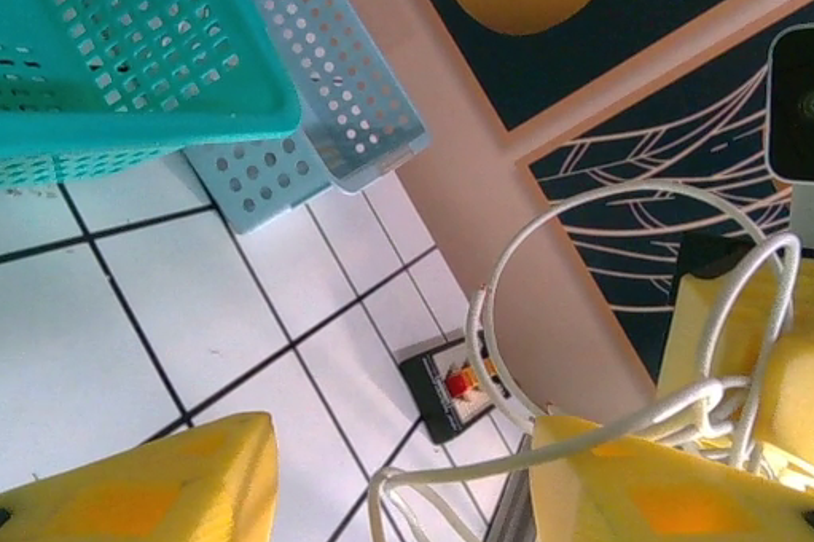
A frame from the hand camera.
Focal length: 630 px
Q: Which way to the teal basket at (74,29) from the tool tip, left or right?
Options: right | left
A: left
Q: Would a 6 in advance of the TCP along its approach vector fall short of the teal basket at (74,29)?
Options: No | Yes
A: Yes
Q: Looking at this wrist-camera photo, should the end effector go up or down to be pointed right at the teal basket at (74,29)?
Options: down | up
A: up
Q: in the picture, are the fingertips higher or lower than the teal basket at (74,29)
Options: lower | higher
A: lower
